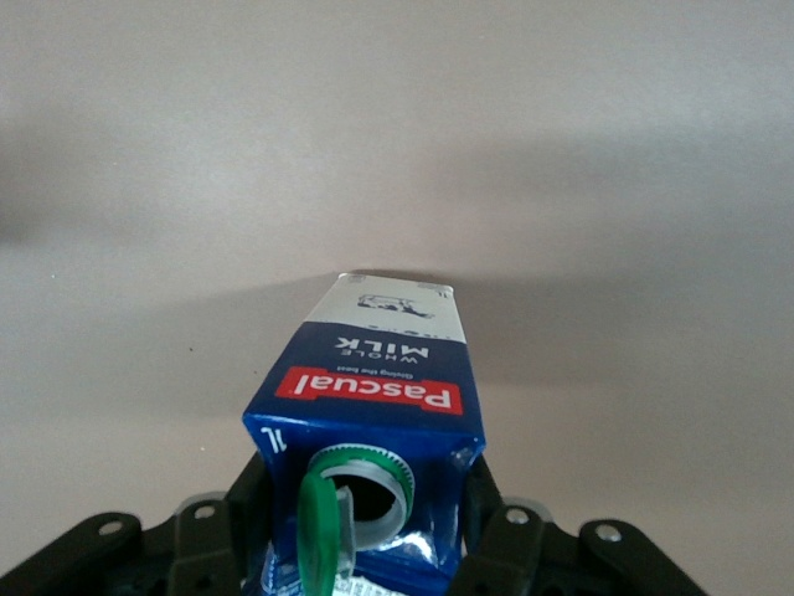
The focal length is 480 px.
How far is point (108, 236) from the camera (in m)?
0.323
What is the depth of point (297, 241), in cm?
32.2
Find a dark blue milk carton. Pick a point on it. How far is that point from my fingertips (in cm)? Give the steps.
Where the fingertips would meet: pixel (370, 485), depth ~ 16.4 cm
Dark blue milk carton: pixel (362, 421), depth ~ 13.6 cm
Ahead = object depth - fingertip depth = 13.6 - 16.4 = -2.8 cm
Right of the fingertips ~ 0.0 cm
Down from the fingertips ~ -2.9 cm
Total distance = sqrt(ahead**2 + right**2 + down**2) = sqrt((-2.8)**2 + 0.0**2 + (-2.9)**2) = 4.0 cm
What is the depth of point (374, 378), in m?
0.162
